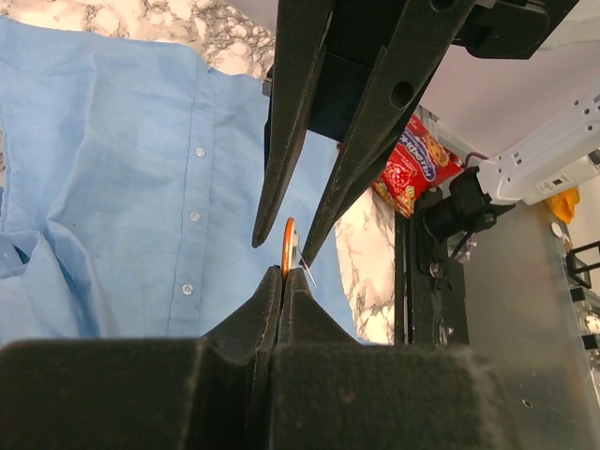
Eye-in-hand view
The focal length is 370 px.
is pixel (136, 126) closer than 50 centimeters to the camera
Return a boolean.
True
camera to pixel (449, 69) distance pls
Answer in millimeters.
Approximately 727 millimeters.
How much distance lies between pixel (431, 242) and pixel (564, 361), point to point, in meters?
Around 0.39 meters.
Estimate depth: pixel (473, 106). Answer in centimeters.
The camera is 79 centimeters from pixel (473, 106).
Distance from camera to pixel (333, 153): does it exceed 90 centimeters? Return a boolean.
False
